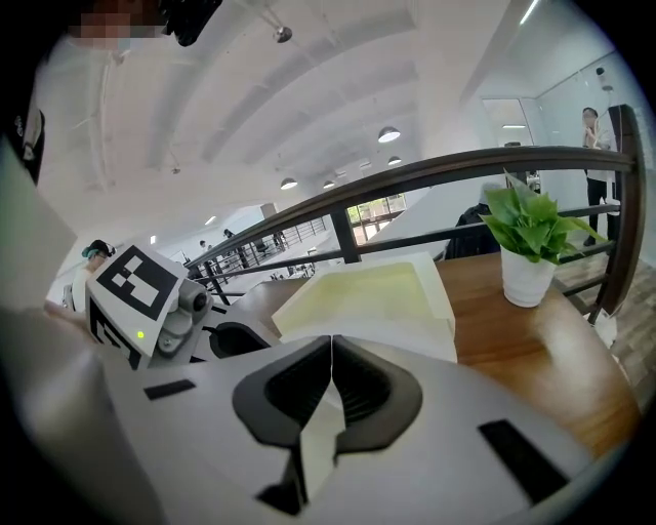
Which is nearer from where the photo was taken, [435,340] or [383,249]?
[435,340]

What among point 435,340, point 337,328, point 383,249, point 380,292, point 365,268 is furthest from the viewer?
point 383,249

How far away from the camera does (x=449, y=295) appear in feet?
0.88

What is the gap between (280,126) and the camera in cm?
302.3

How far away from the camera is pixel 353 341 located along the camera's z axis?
0.304 feet

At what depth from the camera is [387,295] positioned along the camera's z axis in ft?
1.07

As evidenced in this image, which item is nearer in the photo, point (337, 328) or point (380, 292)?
point (337, 328)

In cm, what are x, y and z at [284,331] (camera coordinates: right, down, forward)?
(-9.8, 15.1, 30.6)

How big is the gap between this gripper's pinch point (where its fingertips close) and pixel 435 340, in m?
0.19

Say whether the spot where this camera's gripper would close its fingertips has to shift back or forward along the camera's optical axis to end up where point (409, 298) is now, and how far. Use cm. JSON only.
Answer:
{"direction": "forward", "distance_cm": 18.3}

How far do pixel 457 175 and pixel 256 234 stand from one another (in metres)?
0.83

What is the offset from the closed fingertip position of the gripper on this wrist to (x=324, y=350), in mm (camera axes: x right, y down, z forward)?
(3, 5, -13)

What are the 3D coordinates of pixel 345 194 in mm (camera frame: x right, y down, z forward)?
(50, -218, 482)

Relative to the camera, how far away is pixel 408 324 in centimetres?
23.4

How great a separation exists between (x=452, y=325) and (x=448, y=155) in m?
0.45

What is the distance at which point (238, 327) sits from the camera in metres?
0.14

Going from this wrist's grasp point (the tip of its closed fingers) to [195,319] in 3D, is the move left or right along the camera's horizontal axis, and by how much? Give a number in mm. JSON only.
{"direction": "left", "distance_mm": 115}

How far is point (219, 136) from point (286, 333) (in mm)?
4532

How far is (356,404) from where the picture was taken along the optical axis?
77mm

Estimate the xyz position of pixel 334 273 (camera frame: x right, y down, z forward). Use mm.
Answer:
(11, 34, 420)

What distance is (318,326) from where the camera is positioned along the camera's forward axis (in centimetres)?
31.2

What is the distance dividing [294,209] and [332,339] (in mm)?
563

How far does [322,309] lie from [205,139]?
14.919 feet

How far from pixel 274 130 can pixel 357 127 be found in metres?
2.33

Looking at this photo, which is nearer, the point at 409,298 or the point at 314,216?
the point at 409,298

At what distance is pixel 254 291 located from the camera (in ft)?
2.20

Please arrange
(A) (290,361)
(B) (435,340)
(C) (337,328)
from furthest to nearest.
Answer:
(C) (337,328), (B) (435,340), (A) (290,361)
